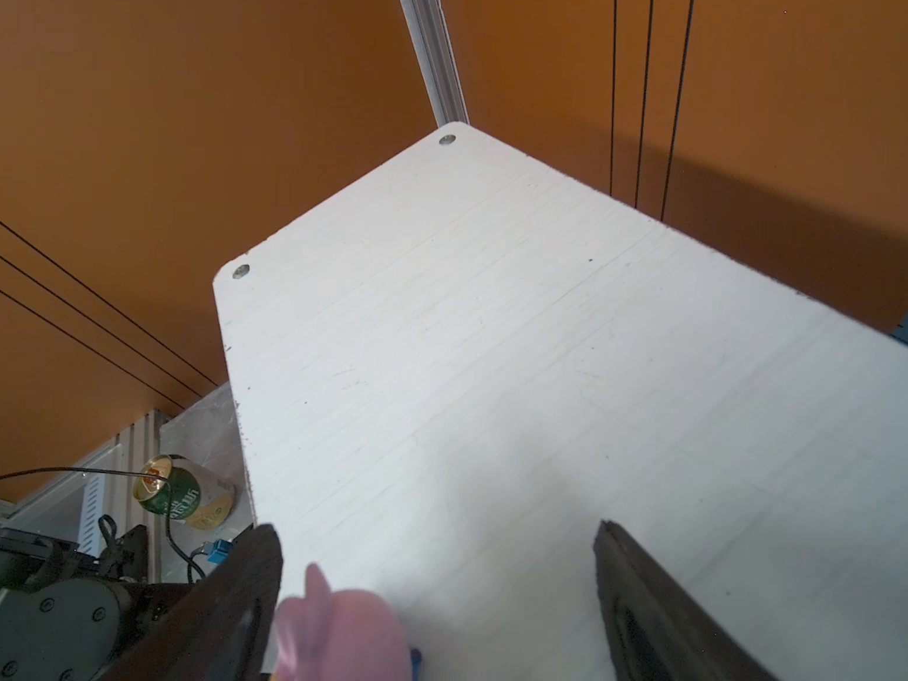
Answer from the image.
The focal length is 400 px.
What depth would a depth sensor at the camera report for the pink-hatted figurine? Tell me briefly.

Approximately 78 mm.

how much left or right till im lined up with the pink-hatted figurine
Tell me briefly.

Roughly 19 mm to the left for the pink-hatted figurine.

